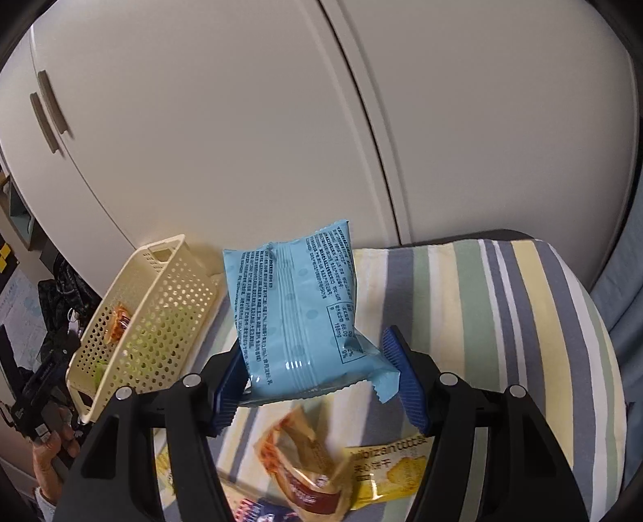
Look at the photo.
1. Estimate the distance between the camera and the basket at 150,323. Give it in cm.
24.3
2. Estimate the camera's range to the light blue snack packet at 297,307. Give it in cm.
10.6
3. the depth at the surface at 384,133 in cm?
21.8
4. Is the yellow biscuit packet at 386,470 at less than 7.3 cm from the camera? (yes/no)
no
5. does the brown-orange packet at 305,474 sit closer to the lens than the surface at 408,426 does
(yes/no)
yes
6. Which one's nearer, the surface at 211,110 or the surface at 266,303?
surface at 266,303
